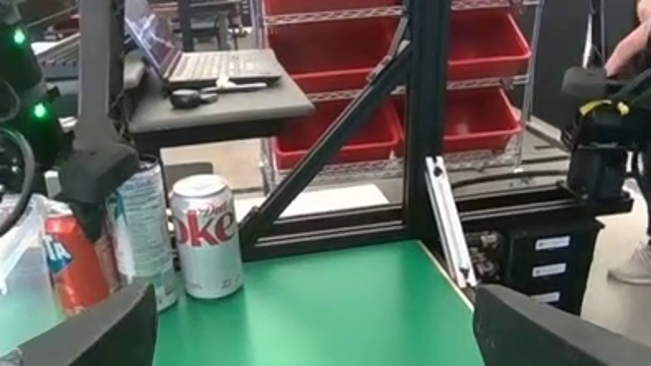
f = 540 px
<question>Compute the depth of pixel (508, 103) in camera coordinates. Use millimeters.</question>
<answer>2775 mm</answer>
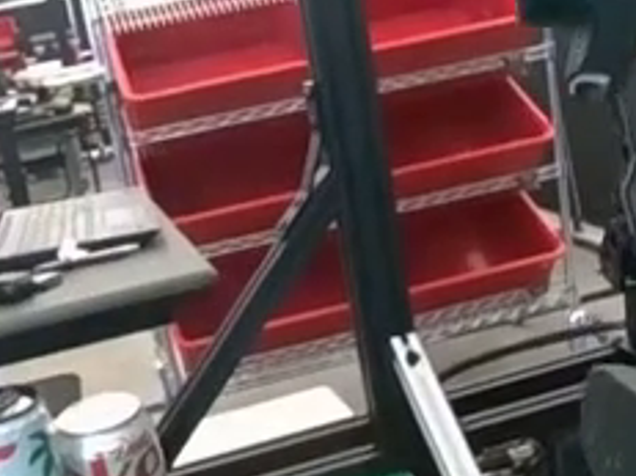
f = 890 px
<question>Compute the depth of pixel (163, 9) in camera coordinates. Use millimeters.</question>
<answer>2626 mm</answer>
